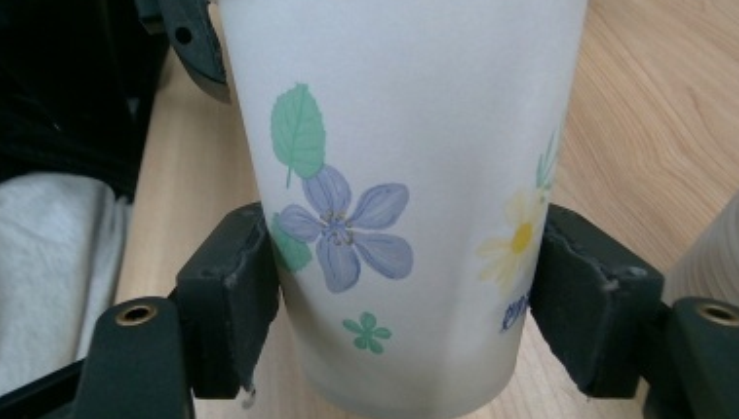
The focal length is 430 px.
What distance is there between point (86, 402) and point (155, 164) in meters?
0.274

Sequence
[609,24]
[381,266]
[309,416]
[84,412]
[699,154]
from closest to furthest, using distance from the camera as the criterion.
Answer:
[84,412] → [381,266] → [309,416] → [699,154] → [609,24]

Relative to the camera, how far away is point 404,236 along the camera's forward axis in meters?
0.066

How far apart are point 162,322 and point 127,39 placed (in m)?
0.354

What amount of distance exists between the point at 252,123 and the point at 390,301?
37 millimetres

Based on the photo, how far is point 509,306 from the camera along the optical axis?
78mm

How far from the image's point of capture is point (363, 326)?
0.246 feet

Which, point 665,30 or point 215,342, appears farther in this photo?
point 665,30

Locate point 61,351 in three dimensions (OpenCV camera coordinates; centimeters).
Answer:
(-14.8, 6.8, 20.0)

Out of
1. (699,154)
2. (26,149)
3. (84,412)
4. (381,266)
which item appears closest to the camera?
(84,412)

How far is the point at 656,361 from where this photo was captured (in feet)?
0.210

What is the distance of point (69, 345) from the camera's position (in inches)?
8.07

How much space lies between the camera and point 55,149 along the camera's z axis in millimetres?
289

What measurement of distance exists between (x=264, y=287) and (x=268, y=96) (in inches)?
1.40

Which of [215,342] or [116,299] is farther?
[116,299]

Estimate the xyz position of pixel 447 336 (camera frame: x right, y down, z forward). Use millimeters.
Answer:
(14, 22, 75)

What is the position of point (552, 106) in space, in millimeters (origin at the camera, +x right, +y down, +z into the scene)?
(27, -15, 63)

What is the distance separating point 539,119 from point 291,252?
46 millimetres

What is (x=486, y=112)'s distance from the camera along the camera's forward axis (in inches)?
2.26

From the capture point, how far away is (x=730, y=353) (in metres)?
0.055

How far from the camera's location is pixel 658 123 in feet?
0.802

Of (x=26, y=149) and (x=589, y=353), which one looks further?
(x=26, y=149)
